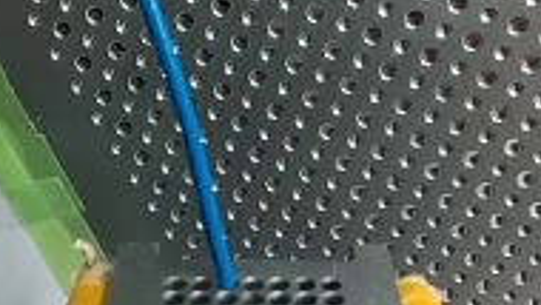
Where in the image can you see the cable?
(169,66)

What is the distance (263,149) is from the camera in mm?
448

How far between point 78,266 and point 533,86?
0.907 ft

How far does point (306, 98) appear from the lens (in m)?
0.43

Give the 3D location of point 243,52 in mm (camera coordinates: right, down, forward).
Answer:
(-13, -48, 415)

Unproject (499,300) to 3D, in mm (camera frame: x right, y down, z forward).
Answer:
(125, 81, 473)

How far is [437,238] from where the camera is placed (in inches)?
17.98

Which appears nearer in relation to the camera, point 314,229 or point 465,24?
point 465,24

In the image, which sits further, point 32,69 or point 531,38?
point 32,69

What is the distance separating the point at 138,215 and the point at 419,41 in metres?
0.18

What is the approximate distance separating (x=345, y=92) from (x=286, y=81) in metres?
0.03

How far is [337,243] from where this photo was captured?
46.9 centimetres

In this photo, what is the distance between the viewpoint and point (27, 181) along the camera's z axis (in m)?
0.48

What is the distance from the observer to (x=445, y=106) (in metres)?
0.41

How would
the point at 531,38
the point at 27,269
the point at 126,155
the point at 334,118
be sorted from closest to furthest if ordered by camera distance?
the point at 531,38
the point at 334,118
the point at 126,155
the point at 27,269

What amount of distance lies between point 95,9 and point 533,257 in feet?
0.85

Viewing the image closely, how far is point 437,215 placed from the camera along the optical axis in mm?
449

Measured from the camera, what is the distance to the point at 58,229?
493 millimetres
